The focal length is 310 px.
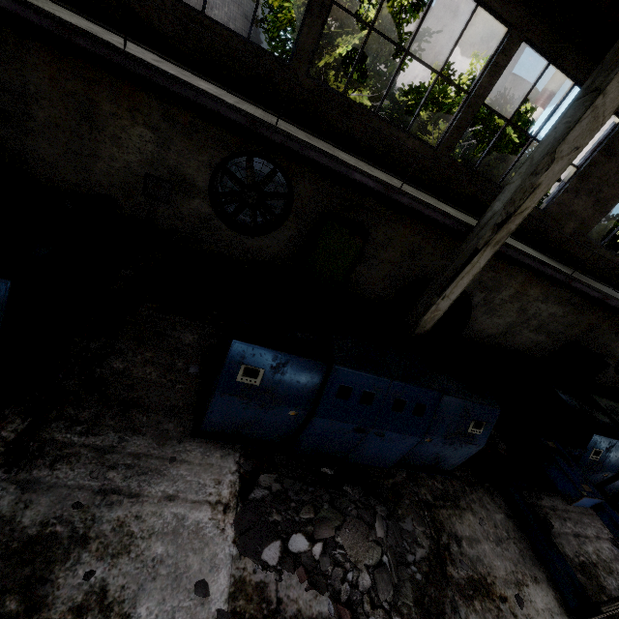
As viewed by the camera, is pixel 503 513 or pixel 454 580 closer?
pixel 454 580

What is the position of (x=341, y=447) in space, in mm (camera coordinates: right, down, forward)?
(551, 2345, 5266)

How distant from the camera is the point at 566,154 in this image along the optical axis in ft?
17.6

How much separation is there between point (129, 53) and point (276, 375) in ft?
16.7

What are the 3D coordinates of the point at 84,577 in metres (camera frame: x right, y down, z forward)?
(-2.29, 2.73, 3.15)

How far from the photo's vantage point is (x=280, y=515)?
4.34 metres

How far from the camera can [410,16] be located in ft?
41.7

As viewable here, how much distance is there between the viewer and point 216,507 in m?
4.14

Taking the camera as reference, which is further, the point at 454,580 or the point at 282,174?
the point at 282,174

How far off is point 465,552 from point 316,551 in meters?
2.87

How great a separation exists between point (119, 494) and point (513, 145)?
72.3 ft

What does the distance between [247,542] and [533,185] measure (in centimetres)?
737

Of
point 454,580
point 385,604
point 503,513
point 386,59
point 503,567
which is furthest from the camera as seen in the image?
point 386,59

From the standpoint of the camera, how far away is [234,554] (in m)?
3.83

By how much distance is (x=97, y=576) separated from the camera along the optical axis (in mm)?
3197

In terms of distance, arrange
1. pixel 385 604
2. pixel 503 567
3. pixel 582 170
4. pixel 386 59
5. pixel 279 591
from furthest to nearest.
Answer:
pixel 386 59, pixel 582 170, pixel 503 567, pixel 385 604, pixel 279 591

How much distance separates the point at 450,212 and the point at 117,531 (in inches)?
299

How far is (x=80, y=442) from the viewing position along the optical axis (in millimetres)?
4051

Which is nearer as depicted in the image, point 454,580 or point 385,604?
point 385,604

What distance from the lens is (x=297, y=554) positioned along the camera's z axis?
13.4 feet

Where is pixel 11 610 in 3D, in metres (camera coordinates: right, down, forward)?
(-2.71, 2.74, 2.81)

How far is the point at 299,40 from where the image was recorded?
643 centimetres

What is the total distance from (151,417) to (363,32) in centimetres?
1267
